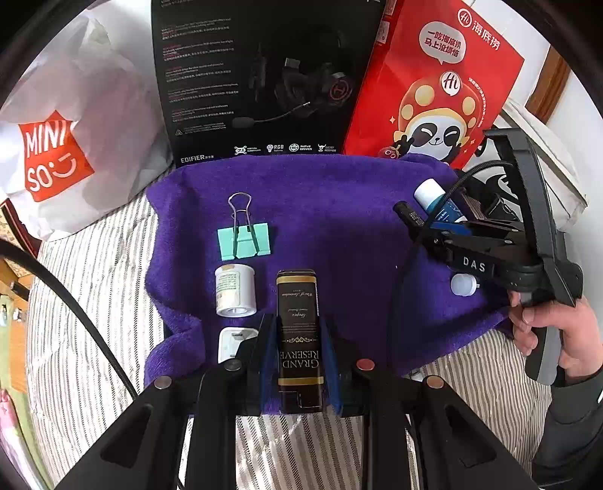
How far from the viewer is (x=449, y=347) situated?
163mm

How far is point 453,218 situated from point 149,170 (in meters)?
0.34

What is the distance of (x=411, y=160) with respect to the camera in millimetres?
250

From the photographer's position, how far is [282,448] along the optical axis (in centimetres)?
12.6

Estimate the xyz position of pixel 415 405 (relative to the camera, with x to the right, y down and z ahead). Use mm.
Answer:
(42, 51, 62)

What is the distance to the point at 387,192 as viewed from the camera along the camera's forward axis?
249 millimetres

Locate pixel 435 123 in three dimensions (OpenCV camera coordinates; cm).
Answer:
(17.2, -17.1, 21.3)

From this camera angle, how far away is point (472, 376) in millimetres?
162

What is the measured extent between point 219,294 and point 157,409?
101 mm

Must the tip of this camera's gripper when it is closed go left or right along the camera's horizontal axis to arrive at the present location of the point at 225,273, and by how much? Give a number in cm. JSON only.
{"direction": "left", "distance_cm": 4.9}

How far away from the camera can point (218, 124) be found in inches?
7.86

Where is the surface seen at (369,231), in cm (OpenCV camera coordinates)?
(7.1, -2.9, 22.0)

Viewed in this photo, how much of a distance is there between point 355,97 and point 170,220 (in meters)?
0.22

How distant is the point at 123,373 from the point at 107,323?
4.7 cm

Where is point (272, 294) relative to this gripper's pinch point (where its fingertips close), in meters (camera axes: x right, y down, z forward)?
(-0.019, -0.009, 0.047)

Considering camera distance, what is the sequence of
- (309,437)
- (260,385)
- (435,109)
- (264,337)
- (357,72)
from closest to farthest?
1. (260,385)
2. (264,337)
3. (309,437)
4. (357,72)
5. (435,109)

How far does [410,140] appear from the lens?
0.23m

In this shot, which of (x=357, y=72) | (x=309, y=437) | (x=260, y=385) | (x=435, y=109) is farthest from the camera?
(x=435, y=109)

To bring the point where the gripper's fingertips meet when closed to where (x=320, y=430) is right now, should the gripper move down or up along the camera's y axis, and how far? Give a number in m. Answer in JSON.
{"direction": "down", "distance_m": 0.089}

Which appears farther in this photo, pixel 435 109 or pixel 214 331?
pixel 435 109

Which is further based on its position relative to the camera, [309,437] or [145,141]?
[145,141]

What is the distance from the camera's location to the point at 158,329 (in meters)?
0.16

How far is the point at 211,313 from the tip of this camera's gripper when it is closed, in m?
0.07

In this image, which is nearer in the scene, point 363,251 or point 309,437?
point 309,437

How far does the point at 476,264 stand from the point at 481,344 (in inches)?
4.91

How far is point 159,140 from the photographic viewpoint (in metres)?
0.20
